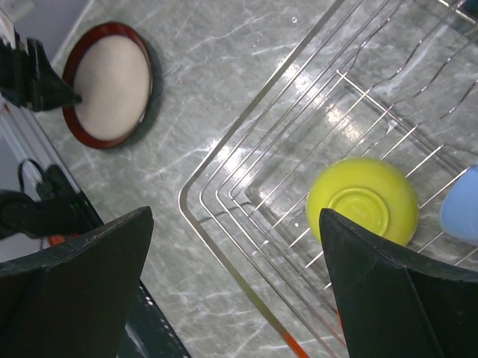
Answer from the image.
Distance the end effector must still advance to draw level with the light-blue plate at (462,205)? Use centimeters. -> Approx. 5.1 centimeters.
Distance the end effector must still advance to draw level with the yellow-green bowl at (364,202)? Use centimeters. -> Approx. 6.8 centimeters.
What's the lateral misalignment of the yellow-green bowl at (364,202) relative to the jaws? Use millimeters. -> Approximately 111 millimeters right.
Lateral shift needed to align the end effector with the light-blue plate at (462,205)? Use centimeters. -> About 17.8 centimeters right.
